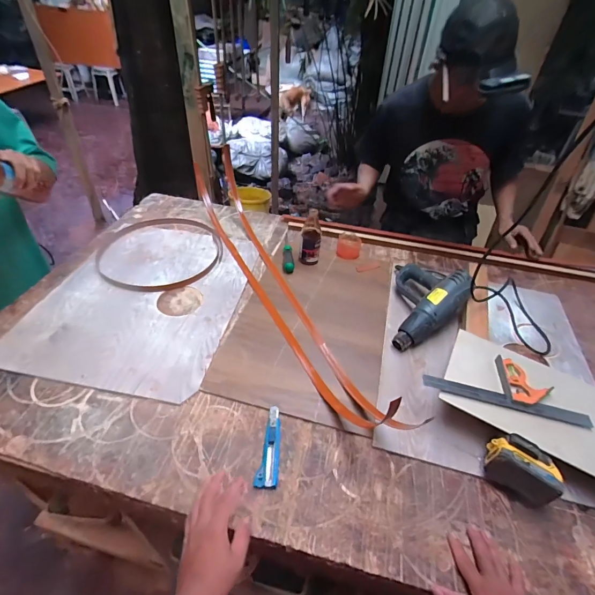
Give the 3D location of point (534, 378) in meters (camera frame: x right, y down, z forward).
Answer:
(0.467, 0.159, 0.693)

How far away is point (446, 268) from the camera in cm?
109.3

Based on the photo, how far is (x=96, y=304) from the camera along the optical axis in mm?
901

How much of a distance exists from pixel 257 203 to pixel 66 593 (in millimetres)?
2204

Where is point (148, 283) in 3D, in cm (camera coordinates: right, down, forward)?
(-41.4, -3.9, 97.4)

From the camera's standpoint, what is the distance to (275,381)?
0.77m

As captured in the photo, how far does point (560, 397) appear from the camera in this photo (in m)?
0.67

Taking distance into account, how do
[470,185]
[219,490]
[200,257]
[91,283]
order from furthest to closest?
[470,185] → [200,257] → [91,283] → [219,490]

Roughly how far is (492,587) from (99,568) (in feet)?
4.16

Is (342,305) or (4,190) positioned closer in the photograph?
(4,190)

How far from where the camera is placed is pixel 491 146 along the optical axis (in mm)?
1092

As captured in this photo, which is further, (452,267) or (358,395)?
(452,267)

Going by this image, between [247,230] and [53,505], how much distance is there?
99.4 cm

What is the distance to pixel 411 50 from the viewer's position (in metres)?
1.59

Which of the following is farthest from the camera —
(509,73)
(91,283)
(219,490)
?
(91,283)

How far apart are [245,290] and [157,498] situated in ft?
1.76

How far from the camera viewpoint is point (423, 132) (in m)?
1.08

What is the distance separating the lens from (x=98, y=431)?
2.191 ft

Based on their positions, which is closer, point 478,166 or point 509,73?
point 509,73

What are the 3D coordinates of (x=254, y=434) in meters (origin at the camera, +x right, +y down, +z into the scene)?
(-0.083, 0.265, 0.678)

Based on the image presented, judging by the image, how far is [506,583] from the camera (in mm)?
512

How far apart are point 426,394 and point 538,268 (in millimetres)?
654

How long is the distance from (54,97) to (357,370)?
98.96 inches
